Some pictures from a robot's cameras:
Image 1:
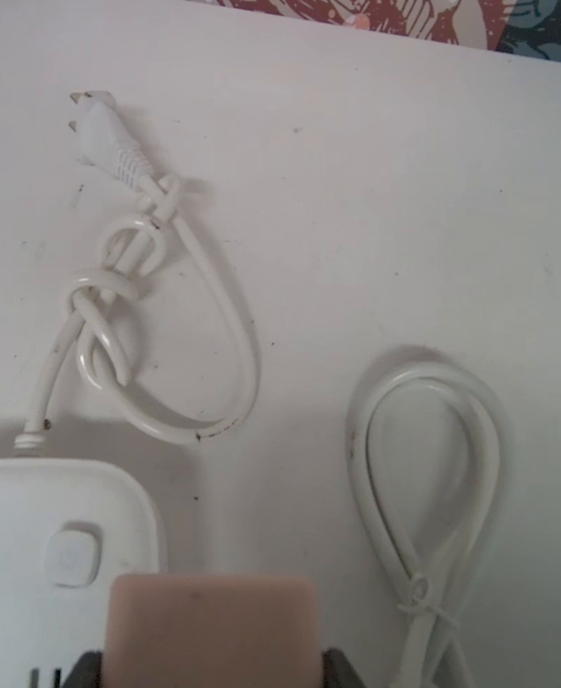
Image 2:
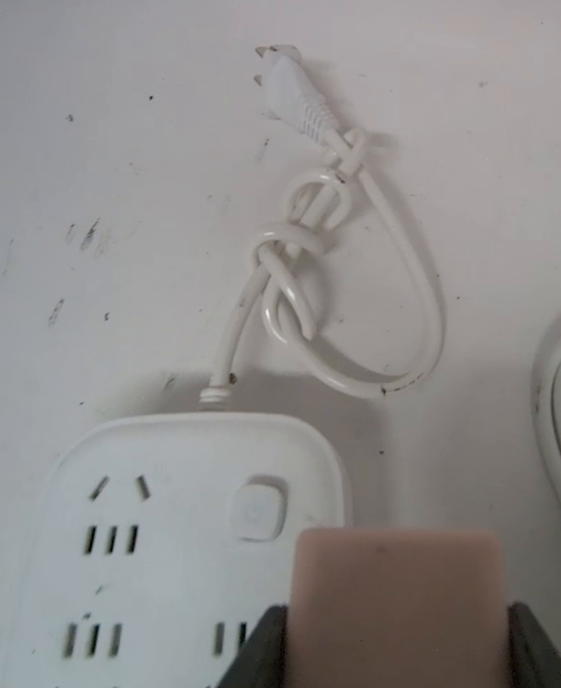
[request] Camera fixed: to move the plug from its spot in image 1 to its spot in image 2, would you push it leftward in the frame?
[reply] No.
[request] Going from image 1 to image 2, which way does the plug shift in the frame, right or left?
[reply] Right.
